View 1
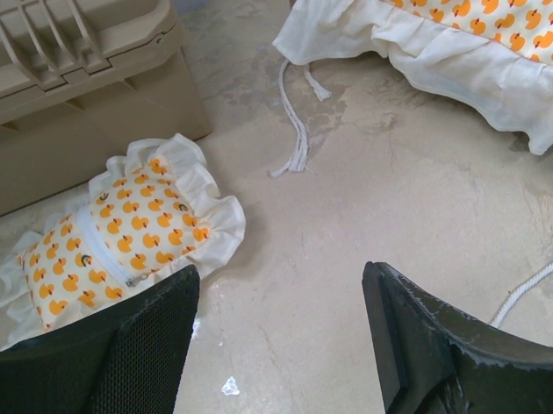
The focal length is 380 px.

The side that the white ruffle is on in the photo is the right.
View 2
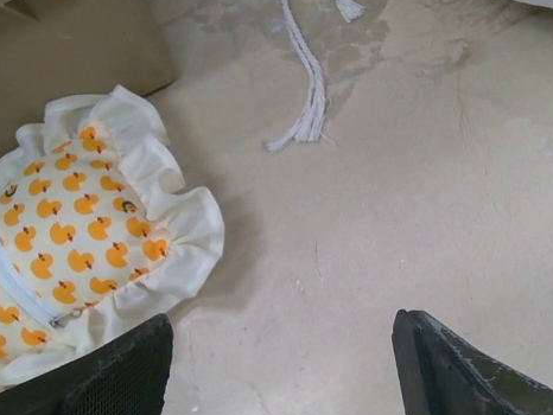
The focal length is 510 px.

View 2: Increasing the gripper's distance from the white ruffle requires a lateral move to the right.
